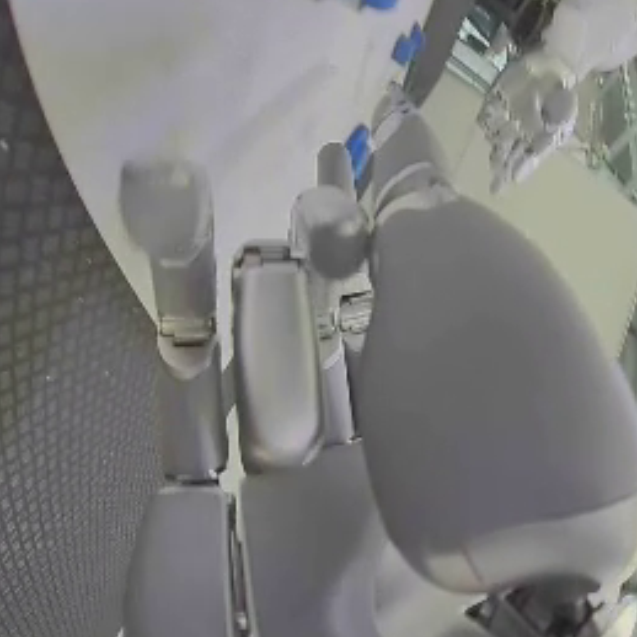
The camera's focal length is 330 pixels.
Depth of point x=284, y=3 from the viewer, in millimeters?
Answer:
125mm
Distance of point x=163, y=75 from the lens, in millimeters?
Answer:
101mm
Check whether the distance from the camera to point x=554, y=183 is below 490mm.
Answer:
no
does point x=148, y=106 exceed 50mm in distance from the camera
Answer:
yes
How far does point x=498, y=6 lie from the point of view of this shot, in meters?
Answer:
1.23m
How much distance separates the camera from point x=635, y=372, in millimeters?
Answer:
1557mm
